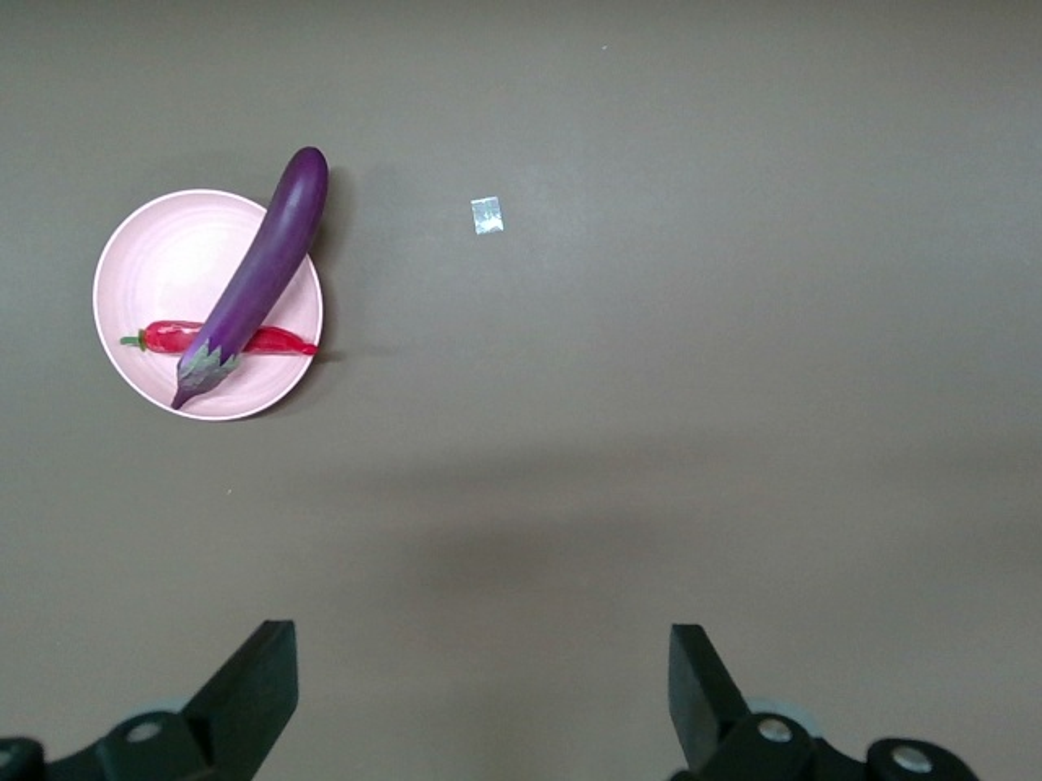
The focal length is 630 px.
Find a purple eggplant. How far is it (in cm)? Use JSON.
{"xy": [272, 259], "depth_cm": 50.3}
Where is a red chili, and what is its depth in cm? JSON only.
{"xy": [168, 337], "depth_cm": 53.5}
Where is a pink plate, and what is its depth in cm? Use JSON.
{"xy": [168, 264], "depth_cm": 55.4}
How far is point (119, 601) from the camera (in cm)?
60.1
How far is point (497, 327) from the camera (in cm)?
56.7
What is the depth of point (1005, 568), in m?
0.60
